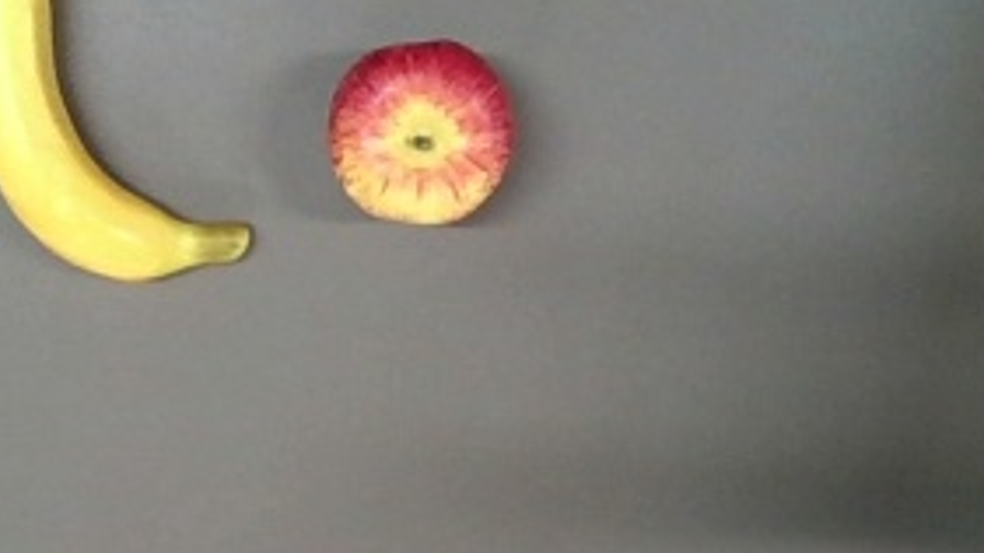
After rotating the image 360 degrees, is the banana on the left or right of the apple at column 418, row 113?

Left

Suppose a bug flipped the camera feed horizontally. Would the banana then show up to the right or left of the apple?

Right

